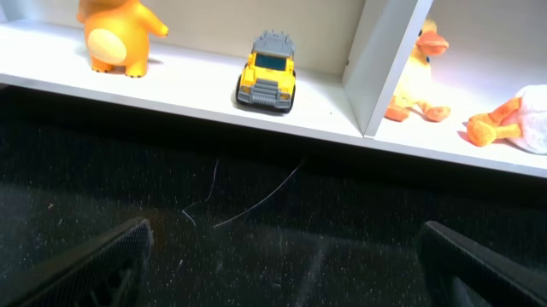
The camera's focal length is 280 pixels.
> The yellow truck seen at (267, 83): how do the jaws need to move on all three axes to get there?
14 mm left, 12 mm up and 214 mm forward to get there.
> Guess how far the duck seen at (414, 85) is from the lens.
About 339 mm.
> how far is the duck seen at (414, 85) off the gripper centerline, left or right?
163 mm right, approximately.
